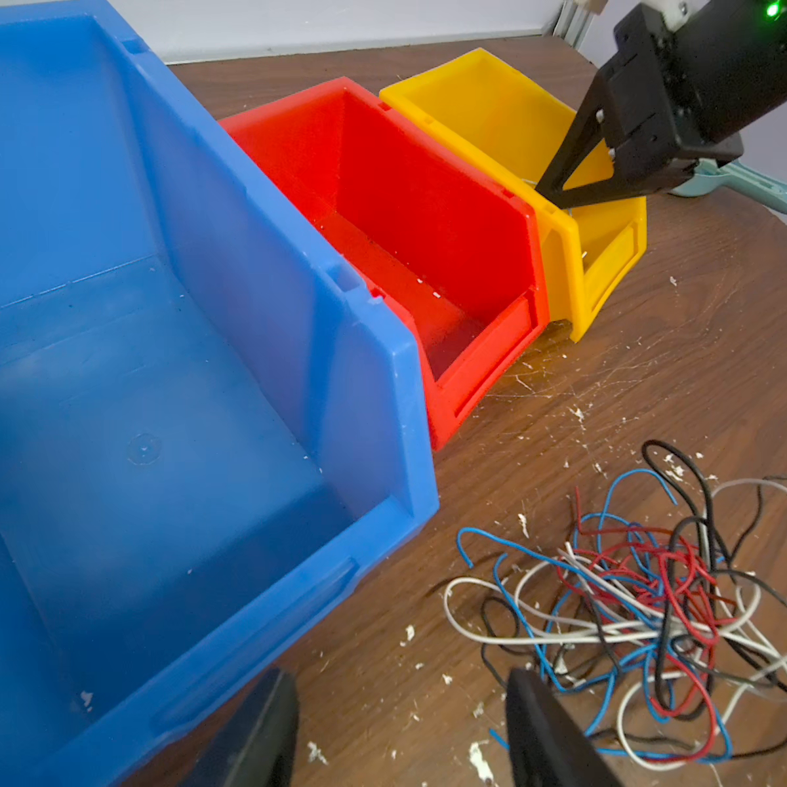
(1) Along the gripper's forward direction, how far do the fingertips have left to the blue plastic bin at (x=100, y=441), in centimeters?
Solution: about 12.7 cm
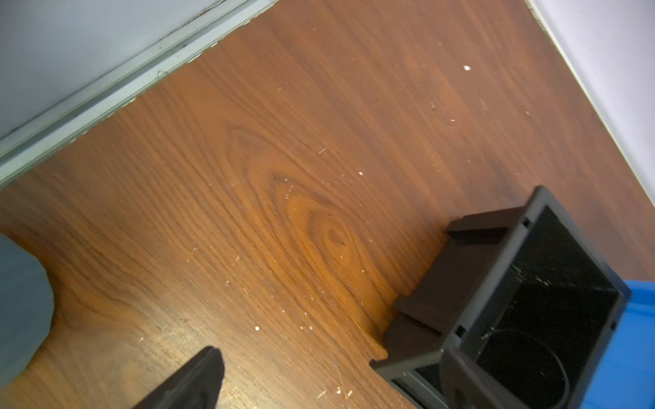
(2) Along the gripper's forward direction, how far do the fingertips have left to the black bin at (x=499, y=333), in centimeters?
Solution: about 10.0 cm
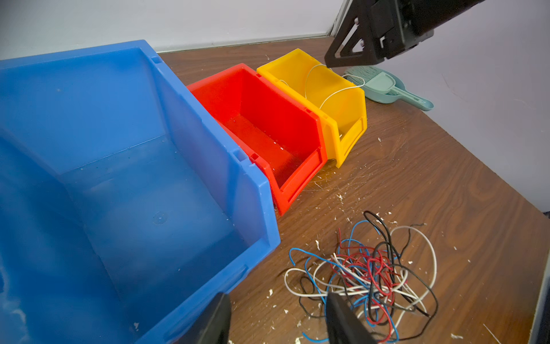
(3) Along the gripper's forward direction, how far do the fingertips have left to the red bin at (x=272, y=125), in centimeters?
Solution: about 25.9 cm
